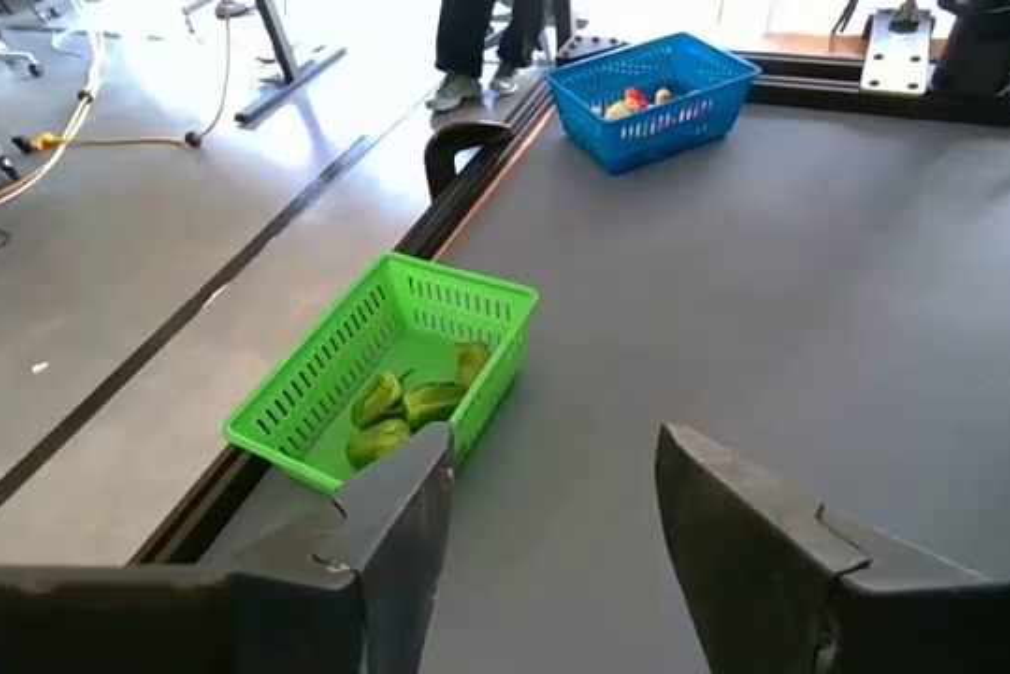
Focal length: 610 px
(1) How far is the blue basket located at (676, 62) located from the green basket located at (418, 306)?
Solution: 38.2 centimeters
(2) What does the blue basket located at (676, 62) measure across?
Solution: 16.7 centimeters
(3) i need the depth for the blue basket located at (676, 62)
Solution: 58.6 centimeters
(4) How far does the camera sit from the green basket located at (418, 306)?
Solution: 40.2 centimeters
